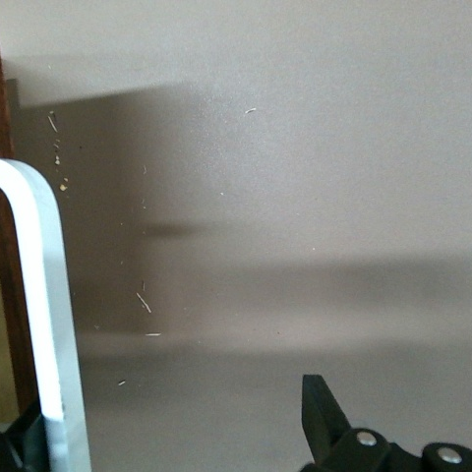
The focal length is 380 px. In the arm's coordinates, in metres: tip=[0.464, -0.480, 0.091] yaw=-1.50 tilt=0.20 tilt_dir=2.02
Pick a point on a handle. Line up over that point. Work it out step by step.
Handle: pixel (44, 295)
Spot straight below the gripper: (226, 307)
Offset right in the picture: about -0.028 m
Offset up in the picture: about 0.055 m
Picture right, in the arm's axes = (cos(yaw), sin(yaw)) = (cos(-1.50), sin(-1.50)) = (0.071, -0.997)
Picture up, in the arm's axes = (-sin(yaw), cos(yaw)) = (0.997, 0.071)
Move = offset right * picture right + offset up * picture up = -0.028 * (0.071, -0.997) + 0.055 * (0.997, 0.071) = (0.053, 0.032) m
Target = tip + move = (0.464, -0.480) + (0.053, 0.032) = (0.517, -0.448) m
Distance to move = sqrt(0.053^2 + 0.032^2) = 0.062 m
Lined up before moving (within 0.02 m)? 0.062 >= 0.02, so no
